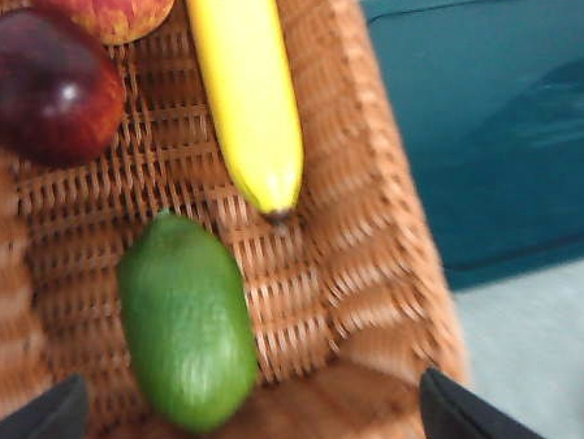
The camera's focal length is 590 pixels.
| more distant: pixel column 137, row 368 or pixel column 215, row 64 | pixel column 215, row 64 |
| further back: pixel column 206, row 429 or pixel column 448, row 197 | pixel column 448, row 197 |
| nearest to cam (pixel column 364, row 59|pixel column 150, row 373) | pixel column 150, row 373 |
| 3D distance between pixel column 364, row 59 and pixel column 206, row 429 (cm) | 16.4 |
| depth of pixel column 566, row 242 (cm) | 32.4 |
